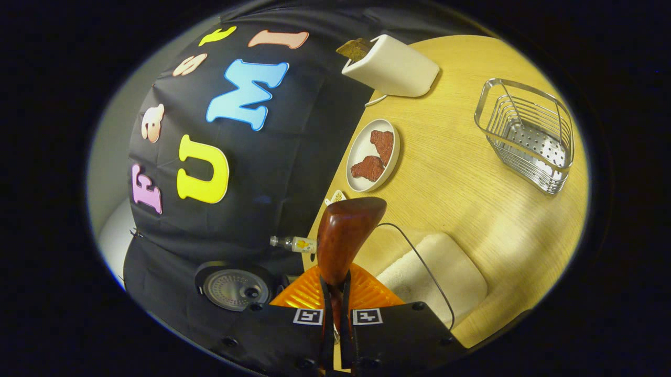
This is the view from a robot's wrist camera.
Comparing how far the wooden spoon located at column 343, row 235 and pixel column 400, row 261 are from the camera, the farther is pixel column 400, row 261.
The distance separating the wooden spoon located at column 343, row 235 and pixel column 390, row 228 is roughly 10.3 in.
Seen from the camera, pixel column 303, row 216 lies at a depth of 32.0 in.
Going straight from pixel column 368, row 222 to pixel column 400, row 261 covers 8.6 in.
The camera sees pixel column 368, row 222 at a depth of 3.3 in.
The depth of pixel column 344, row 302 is 3.0 in.
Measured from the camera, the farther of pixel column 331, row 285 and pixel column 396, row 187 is pixel column 396, row 187.
